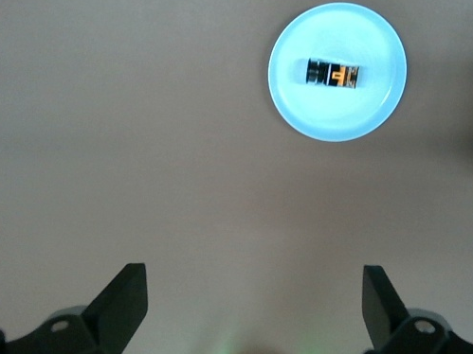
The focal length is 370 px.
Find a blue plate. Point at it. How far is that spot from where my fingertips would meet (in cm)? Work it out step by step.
Where the fingertips would meet: at (254, 285), depth ~ 16.4 cm
Blue plate: at (343, 33), depth ~ 49.0 cm
Forward = object depth - fingertip depth = 49.0 - 16.4 = 32.6 cm
Right of the fingertips ~ 9.8 cm
Down from the fingertips ~ -21.4 cm
Distance = sqrt(forward**2 + right**2 + down**2) = sqrt(32.6**2 + 9.8**2 + (-21.4)**2) = 40.2 cm
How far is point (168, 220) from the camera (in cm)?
59.7
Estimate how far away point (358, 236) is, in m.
0.590
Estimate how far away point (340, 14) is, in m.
0.481
